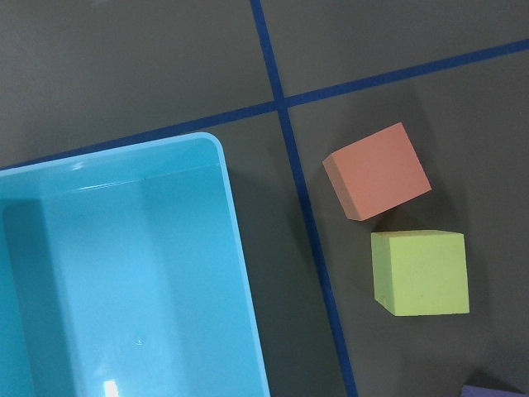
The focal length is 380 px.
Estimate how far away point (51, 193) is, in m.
0.37
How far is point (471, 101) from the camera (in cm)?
37.0
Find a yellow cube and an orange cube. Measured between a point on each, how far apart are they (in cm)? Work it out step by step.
Yellow cube: pixel (420, 272), depth ≈ 31.3 cm
Orange cube: pixel (376, 171), depth ≈ 31.5 cm
Gap across the image ≈ 9.0 cm
Depth gap = 31.5 - 31.3 = 0.2 cm
Straight-line distance = √(gap across the image² + depth gap²) = √(9.0² + 0.2²) = 9.0 cm
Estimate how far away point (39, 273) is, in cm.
37.4
